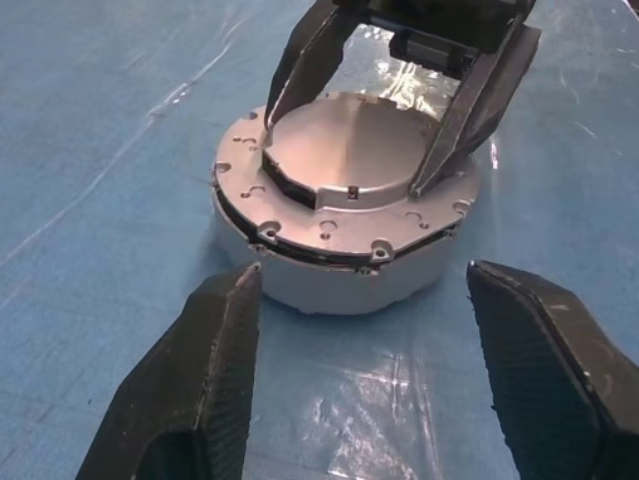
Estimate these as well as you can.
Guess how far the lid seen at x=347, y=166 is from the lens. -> ~16.7 cm
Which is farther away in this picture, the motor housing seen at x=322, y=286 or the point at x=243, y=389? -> the motor housing seen at x=322, y=286
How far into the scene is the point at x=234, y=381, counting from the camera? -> ~7.6 cm
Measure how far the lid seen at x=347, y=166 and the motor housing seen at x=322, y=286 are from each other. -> ~4.1 cm
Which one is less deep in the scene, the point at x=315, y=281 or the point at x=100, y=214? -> the point at x=315, y=281
